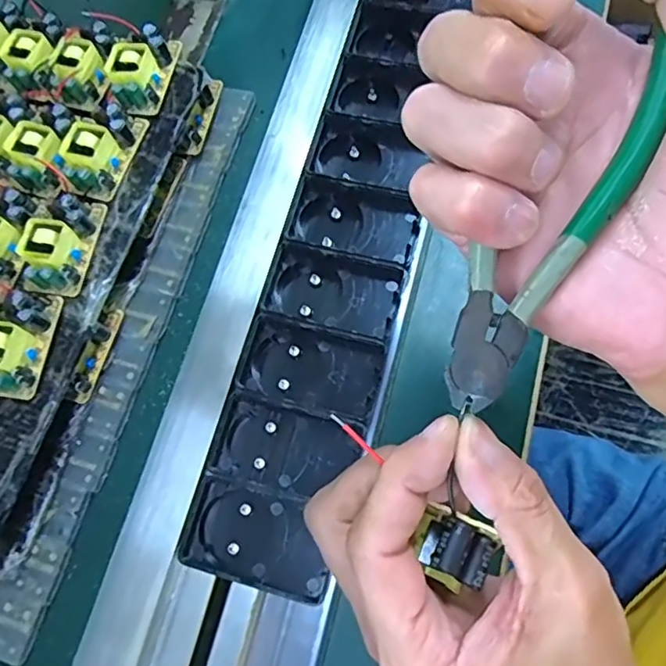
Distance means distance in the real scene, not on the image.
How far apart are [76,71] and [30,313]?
17.1 centimetres

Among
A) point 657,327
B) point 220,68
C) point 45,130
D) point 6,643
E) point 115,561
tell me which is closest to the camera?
point 657,327

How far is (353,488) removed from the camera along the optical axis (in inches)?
7.88

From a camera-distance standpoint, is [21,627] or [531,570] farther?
[21,627]

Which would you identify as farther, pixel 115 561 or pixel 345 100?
pixel 345 100

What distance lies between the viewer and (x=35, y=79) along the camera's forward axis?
397mm

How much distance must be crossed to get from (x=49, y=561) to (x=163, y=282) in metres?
0.183

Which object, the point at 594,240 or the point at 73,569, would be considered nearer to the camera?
the point at 594,240

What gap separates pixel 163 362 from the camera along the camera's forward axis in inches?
15.14

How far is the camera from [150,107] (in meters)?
0.386

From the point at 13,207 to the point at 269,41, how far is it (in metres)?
0.233

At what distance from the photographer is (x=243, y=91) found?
433 mm

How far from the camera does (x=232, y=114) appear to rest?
0.426m

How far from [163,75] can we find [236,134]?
6.1 cm

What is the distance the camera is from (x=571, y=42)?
0.593ft

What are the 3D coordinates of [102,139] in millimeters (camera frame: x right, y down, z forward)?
(-146, -122, 367)

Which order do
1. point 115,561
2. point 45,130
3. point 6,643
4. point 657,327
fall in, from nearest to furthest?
point 657,327
point 115,561
point 6,643
point 45,130

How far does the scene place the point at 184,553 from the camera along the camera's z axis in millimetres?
275

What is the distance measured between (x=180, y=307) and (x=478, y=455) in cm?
26.4

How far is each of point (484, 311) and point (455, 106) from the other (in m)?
0.062

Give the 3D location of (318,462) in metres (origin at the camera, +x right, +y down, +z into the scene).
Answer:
(-0.007, 0.065, 0.290)

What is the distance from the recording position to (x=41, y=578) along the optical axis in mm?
339

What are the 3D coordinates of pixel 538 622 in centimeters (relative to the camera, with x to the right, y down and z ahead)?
(6.5, 9.2, 18.3)
